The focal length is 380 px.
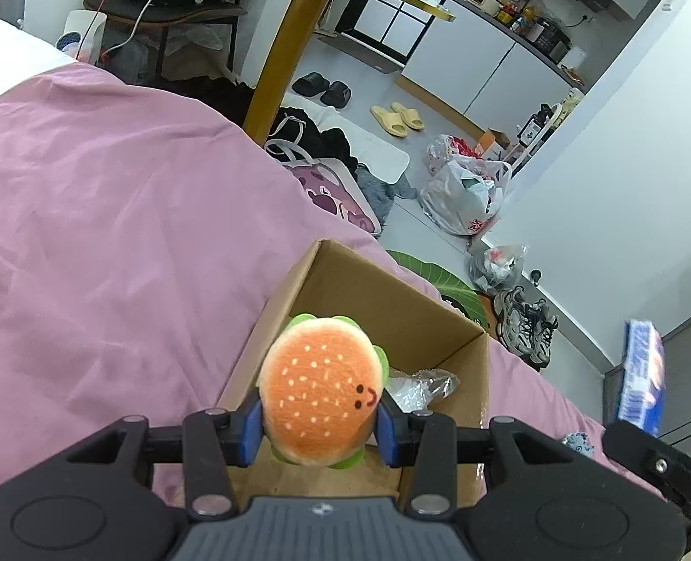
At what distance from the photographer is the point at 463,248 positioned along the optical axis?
1392 mm

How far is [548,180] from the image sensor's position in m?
1.129

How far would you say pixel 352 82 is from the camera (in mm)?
1956

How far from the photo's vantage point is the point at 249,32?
116.1 cm

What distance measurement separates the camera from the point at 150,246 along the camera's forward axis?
30.0cm

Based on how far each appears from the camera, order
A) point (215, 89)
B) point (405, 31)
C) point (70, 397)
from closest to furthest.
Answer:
point (70, 397)
point (215, 89)
point (405, 31)

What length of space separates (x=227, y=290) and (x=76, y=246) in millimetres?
147

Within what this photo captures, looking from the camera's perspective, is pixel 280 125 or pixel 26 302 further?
pixel 280 125

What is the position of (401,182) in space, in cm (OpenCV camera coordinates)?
(23.0, -39.9, 146.7)

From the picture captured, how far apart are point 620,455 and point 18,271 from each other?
0.420 m

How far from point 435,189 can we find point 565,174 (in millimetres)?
498

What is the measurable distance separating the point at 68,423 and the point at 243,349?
0.498 feet

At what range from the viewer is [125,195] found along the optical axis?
0.318 m

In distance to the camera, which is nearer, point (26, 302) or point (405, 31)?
point (26, 302)

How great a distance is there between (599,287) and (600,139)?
23.35 inches

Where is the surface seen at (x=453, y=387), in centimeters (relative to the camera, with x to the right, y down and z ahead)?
(8.5, 8.2, 27.4)

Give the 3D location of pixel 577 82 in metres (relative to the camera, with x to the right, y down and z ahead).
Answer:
(1.434, -1.230, 1.717)

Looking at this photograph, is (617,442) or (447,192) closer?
(617,442)

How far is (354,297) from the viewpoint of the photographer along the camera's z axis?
29.6 cm

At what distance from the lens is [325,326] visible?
141mm

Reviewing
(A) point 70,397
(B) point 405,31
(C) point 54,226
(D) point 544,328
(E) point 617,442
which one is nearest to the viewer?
(E) point 617,442

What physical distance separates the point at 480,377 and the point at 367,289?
111mm

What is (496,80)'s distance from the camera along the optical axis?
6.423 feet
